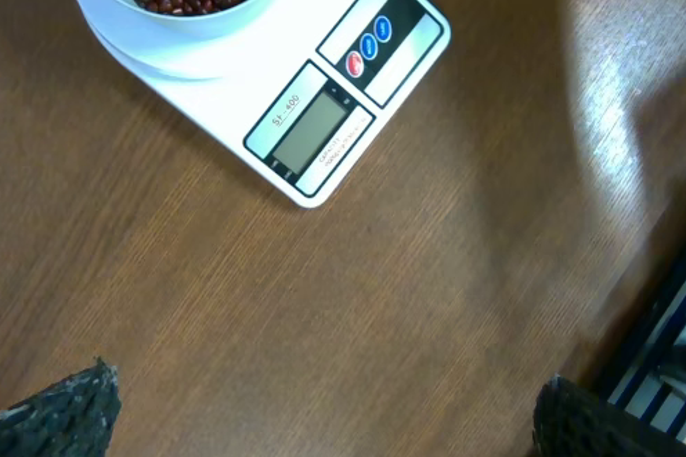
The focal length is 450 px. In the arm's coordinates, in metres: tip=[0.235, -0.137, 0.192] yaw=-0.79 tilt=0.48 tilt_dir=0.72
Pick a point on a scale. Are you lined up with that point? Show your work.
Scale: at (295, 86)
Where the gripper would land: (320, 297)
Gap right in the image ≈ -0.018 m
Gap up in the image ≈ 0.131 m
Image right, in the arm's axes = (cos(yaw), sin(yaw)) = (cos(-0.79), sin(-0.79)) = (0.704, -0.710)
Image up, in the arm's axes = (-sin(yaw), cos(yaw)) = (0.710, 0.704)
Move = gap right × image right + gap up × image up = -0.018 × (0.704, -0.710) + 0.131 × (0.710, 0.704) = (0.080, 0.105) m
Target = tip + move = (0.235, -0.137) + (0.080, 0.105) = (0.315, -0.032) m
Length of the move = √(0.080² + 0.105²) = 0.132 m
Lined up (within 0.02 m)? 0.132 ≥ 0.02, so no
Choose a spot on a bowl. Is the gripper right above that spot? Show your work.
Bowl: at (212, 25)
Where the gripper would land: (320, 297)
Gap right in the image ≈ -0.059 m
Gap up in the image ≈ 0.147 m
Image right, in the arm's axes = (cos(yaw), sin(yaw)) = (cos(-0.79), sin(-0.79)) = (0.704, -0.710)
Image up, in the arm's axes = (-sin(yaw), cos(yaw)) = (0.710, 0.704)
Move = gap right × image right + gap up × image up = -0.059 × (0.704, -0.710) + 0.147 × (0.710, 0.704) = (0.063, 0.145) m
Target = tip + move = (0.235, -0.137) + (0.063, 0.145) = (0.298, 0.008) m
Length of the move = √(0.063² + 0.145²) = 0.158 m
Lined up (within 0.02 m)? 0.158 ≥ 0.02, so no
